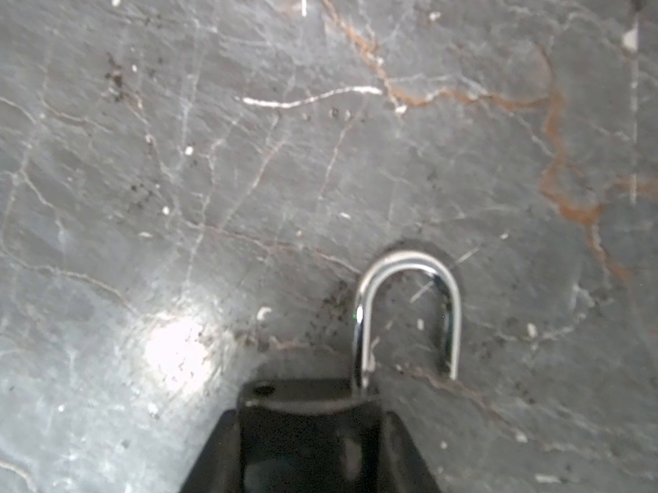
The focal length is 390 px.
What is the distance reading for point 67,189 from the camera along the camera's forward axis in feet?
0.298

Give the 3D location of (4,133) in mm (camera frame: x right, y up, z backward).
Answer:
(-79, 26, -88)

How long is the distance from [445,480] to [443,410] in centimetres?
1.7

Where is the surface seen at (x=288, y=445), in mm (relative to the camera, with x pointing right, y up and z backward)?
(-9, -39, -87)

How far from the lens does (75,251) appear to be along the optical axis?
9.3 centimetres

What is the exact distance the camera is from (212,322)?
0.097 meters

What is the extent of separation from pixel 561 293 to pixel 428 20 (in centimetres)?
6.9

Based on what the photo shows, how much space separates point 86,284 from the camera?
95 mm

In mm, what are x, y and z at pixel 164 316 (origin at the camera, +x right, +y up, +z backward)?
(-41, -16, -96)

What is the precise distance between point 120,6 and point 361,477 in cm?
11.5

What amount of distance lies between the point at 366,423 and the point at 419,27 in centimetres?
8.6

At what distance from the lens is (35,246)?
0.304 feet

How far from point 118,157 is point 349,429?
3.12 inches

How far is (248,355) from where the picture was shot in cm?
9.9

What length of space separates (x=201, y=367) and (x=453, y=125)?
0.083 meters

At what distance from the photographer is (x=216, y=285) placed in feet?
0.314

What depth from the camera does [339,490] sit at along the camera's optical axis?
0.089 m

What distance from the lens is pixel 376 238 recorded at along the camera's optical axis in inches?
3.76
